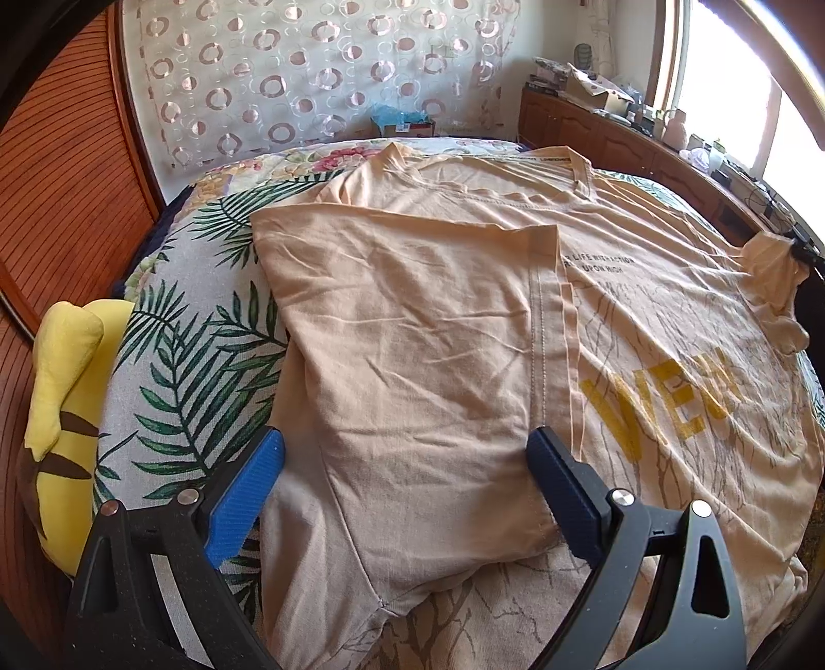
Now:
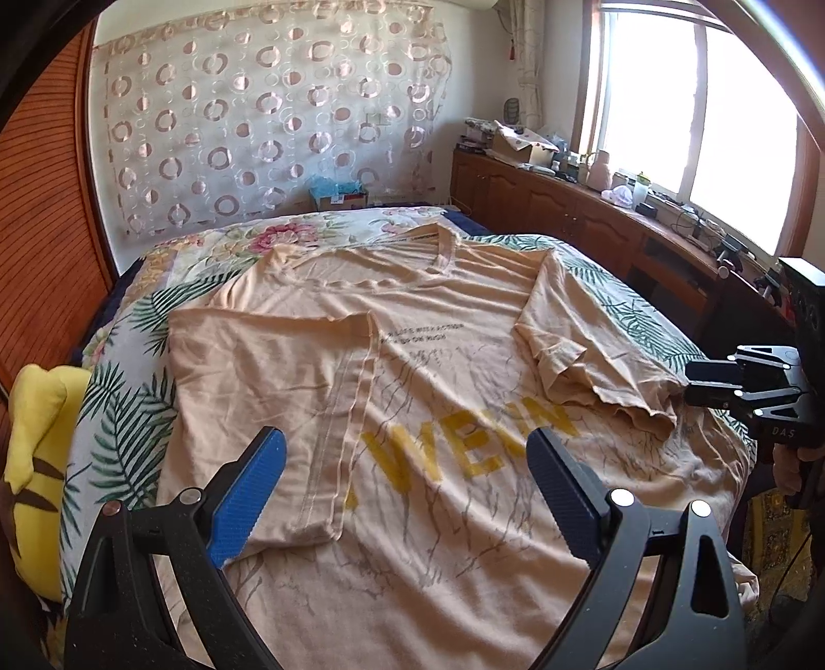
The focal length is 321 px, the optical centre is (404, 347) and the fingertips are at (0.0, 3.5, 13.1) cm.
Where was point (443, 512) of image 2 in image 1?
[674, 484]
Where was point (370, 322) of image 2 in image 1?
[556, 236]
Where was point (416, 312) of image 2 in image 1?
[583, 236]
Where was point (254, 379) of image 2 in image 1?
[413, 298]
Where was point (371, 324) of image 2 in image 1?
[556, 239]
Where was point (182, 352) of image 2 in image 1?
[284, 260]
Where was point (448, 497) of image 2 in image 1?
[679, 464]
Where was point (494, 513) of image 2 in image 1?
[702, 481]
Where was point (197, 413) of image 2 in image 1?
[329, 348]
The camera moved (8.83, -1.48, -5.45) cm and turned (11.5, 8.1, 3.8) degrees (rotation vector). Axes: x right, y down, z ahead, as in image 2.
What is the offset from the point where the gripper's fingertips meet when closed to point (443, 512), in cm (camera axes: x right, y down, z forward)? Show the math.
Same point in image 1: (674, 484)
Lens distortion: too large to triangulate
Estimated depth ≈ 15.1 cm
Right of the camera ≈ 2.1 cm
Down from the camera ≈ 8.6 cm
Offset = (right, down, depth) - fingertips = (2.1, 8.6, 15.1) - (0.0, 3.5, 13.1) = (2.1, 5.1, 2.0) cm
Would the fingertips close on that exact spot? no
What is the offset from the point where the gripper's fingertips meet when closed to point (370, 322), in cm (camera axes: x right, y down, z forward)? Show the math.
Same point in image 1: (556, 236)
Lens distortion: too large to triangulate
Estimated depth ≈ 24.8 cm
Right of the camera = (x - centre x) · depth / focal length = (370 - 404) · 24.8 / 321 = -2.6 cm
Down from the camera = (y - centre y) · depth / focal length = (322 - 347) · 24.8 / 321 = -1.9 cm
Offset = (right, down, depth) - fingertips = (-2.6, -1.9, 24.8) - (0.0, 3.5, 13.1) = (-2.6, -5.4, 11.7) cm
Would the fingertips close on that exact spot? no
